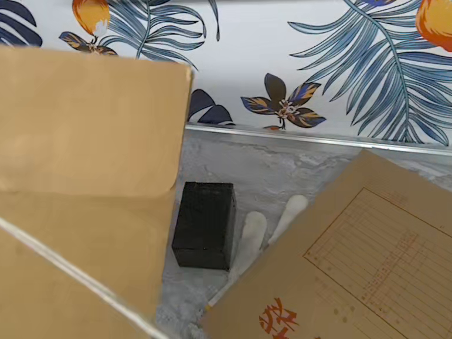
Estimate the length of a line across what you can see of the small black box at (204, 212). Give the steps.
True span ≈ 10.6 cm
Edge pixels: (200, 267), (207, 183)
Span in pixels = √((207 − 200)² + (267 − 183)²) = 84 px
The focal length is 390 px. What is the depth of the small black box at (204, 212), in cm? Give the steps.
Distance from the camera = focal length × true span ÷ span in pixels = 390 × 10.6 ÷ 84 = 49.2 cm
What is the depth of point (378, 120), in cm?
61.3
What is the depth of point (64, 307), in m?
0.171
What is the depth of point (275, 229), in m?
0.541
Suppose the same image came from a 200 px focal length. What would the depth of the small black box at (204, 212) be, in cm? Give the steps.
Distance from the camera = focal length × true span ÷ span in pixels = 200 × 10.6 ÷ 84 = 25.2 cm
